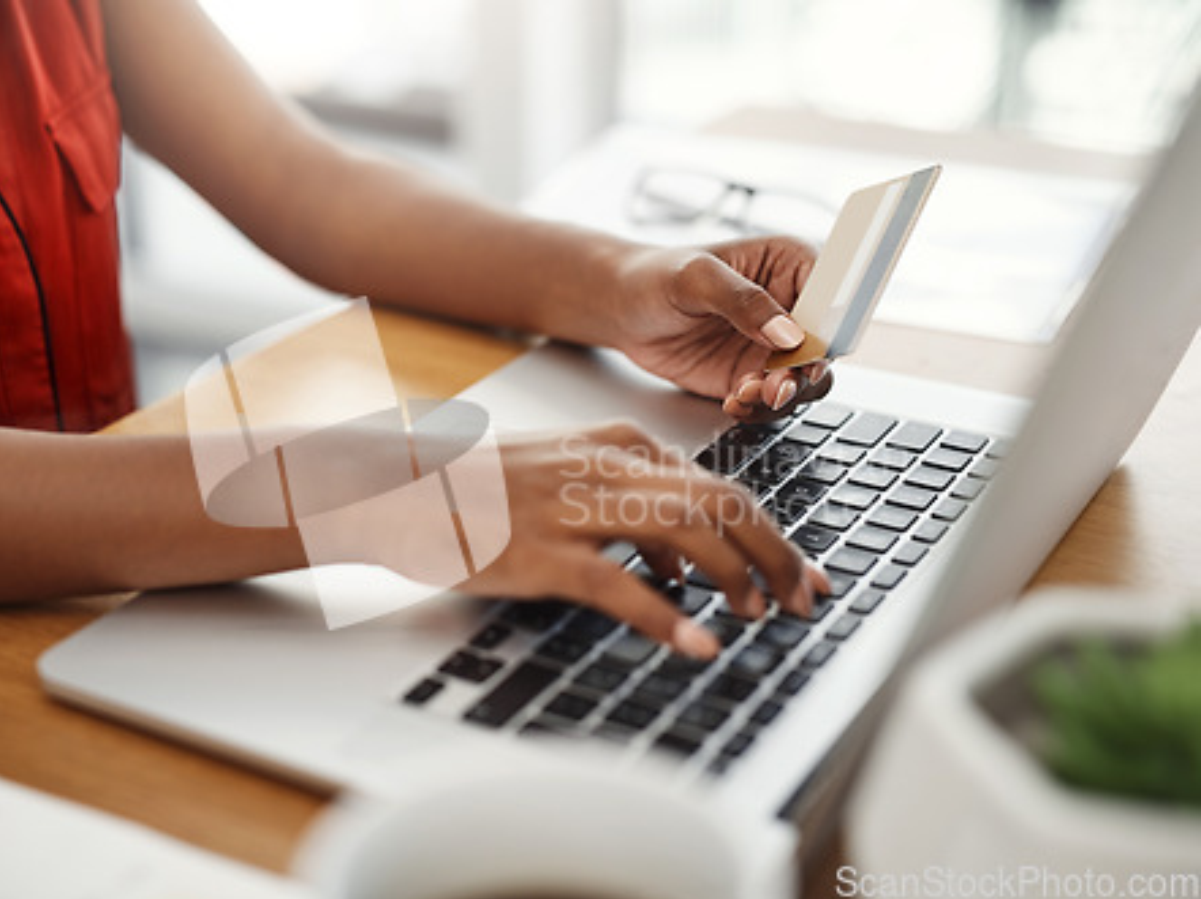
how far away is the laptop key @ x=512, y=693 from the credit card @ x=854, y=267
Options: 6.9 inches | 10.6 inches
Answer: 10.6 inches
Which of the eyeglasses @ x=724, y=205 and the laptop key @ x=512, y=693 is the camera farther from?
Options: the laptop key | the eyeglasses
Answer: the eyeglasses
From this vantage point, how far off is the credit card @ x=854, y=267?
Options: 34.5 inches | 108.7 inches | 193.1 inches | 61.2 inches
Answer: 34.5 inches
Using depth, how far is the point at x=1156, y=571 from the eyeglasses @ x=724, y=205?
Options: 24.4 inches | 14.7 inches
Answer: 14.7 inches
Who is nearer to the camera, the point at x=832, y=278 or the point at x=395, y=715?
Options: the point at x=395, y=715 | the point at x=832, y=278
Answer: the point at x=395, y=715
